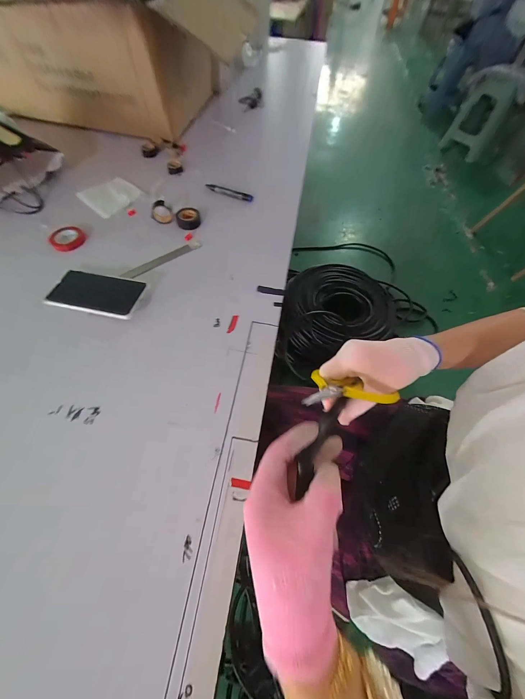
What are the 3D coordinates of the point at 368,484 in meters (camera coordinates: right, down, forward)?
(0.138, 0.175, 0.330)

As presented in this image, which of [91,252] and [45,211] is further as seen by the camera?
[45,211]

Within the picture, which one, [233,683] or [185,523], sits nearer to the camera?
[185,523]

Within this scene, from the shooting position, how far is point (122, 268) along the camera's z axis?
48.8 centimetres

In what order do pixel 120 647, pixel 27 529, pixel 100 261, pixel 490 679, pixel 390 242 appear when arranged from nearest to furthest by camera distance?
pixel 490 679 < pixel 120 647 < pixel 27 529 < pixel 100 261 < pixel 390 242

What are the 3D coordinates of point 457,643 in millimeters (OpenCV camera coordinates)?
(170, 256, 222)

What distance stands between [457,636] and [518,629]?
7.3 centimetres

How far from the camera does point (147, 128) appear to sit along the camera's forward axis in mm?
744

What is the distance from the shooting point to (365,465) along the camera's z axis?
345mm

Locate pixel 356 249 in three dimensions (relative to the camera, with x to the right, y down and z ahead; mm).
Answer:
(621, -659, 1675)

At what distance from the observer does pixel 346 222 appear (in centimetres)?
176.4

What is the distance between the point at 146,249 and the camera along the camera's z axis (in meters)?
0.52

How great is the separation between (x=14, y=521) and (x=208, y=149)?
115.2 cm

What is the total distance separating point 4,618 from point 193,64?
44.00 inches

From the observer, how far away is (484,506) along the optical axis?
0.723 feet

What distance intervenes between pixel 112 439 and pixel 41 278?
13.45 inches

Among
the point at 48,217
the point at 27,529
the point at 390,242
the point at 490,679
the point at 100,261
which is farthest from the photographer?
the point at 390,242

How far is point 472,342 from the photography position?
12.76 inches

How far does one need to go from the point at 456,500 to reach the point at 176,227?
2.050 ft

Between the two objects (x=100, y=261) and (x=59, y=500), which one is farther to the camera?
(x=100, y=261)

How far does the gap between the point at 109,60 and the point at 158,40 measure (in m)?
0.13

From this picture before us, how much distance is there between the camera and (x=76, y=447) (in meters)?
0.48

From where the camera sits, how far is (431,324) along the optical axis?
1.33 metres
